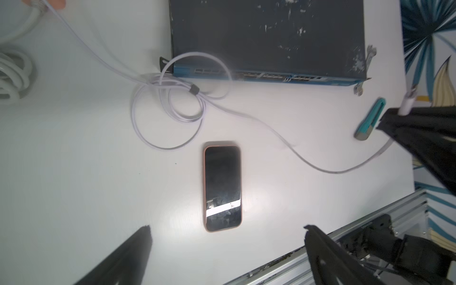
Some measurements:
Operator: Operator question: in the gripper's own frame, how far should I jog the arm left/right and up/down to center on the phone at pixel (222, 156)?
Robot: Left: 0.9 cm, then down: 7.0 cm.
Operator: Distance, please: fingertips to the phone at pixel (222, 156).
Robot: 20.5 cm.
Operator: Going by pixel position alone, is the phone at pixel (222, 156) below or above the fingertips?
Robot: Above.
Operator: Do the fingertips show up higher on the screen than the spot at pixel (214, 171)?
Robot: No.
